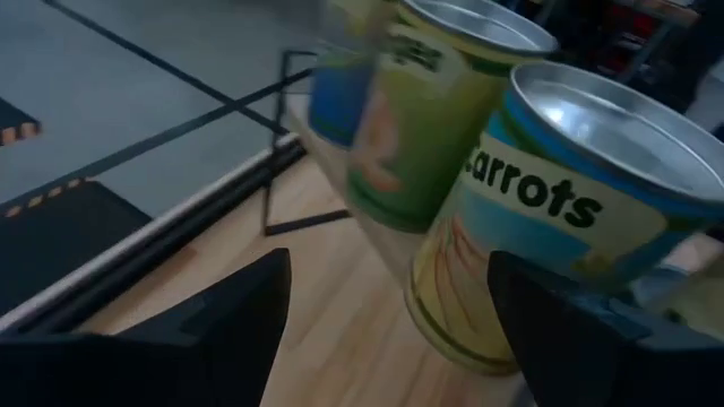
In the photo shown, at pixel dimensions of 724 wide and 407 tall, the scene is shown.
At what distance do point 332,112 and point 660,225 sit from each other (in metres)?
0.173

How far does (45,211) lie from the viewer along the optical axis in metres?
1.221

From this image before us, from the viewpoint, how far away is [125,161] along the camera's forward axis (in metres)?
1.499

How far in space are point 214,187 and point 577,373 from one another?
1.151ft

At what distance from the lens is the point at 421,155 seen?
161 millimetres

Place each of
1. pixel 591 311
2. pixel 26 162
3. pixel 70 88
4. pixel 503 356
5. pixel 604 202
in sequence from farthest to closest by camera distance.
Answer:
pixel 70 88 → pixel 26 162 → pixel 503 356 → pixel 604 202 → pixel 591 311

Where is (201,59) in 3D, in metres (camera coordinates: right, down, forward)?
(-1.027, -0.934, 2.298)

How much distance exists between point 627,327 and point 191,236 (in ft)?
1.069

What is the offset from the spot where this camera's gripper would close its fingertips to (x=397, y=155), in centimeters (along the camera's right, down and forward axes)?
(0.5, -4.3, 5.8)

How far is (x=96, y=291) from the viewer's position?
256 mm

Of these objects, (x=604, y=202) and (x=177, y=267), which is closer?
(x=604, y=202)

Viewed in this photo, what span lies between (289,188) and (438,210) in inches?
10.22

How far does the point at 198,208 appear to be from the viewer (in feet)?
1.098

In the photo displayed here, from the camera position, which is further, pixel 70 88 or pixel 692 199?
pixel 70 88

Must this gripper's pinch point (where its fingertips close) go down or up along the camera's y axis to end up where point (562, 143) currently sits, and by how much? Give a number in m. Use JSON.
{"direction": "up", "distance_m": 0.035}

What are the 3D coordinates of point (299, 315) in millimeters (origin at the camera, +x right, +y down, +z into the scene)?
(-54, 90, 301)

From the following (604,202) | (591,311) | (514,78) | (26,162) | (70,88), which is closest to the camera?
(591,311)

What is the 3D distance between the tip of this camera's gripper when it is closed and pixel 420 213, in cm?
7.4

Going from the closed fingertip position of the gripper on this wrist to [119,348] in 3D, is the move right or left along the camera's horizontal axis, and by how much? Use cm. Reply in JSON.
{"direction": "left", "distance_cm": 3.8}

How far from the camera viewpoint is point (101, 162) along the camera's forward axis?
57.42 inches

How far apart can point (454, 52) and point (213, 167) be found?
1.629 meters

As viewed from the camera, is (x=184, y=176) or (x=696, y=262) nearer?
(x=696, y=262)

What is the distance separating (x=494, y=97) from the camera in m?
0.138

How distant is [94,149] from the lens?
1.501 m

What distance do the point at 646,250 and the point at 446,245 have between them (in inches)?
2.31

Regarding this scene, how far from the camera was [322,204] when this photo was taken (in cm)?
40.4

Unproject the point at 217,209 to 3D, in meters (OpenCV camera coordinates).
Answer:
(-0.137, 0.002, 0.342)
